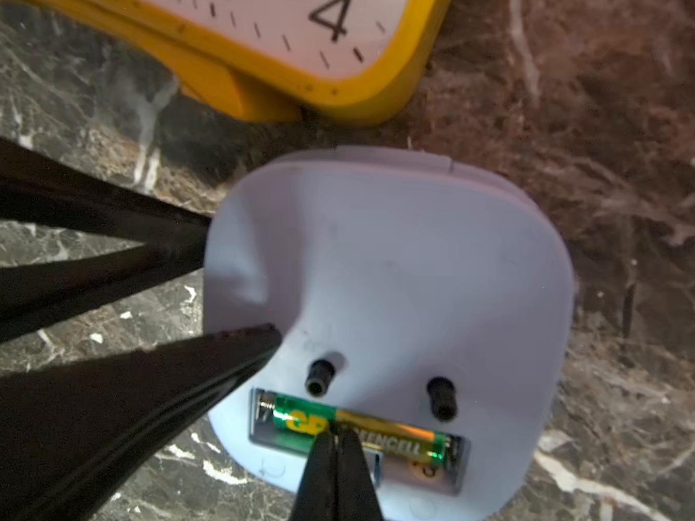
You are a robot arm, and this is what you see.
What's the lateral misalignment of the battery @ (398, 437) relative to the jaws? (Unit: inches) Roughly 0.7 in to the right for the battery @ (398, 437).
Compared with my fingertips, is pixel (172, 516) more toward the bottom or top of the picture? Pixel (172, 516) is nearer the bottom of the picture than the fingertips.
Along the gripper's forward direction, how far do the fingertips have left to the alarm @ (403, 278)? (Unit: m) About 0.005 m.
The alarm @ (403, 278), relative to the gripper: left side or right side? Confirmed: right.
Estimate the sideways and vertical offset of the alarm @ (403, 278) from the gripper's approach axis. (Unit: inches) The sideways and vertical offset from the gripper's axis to the alarm @ (403, 278) is 0.6 in to the right and 1.8 in up.
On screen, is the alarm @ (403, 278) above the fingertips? Yes.
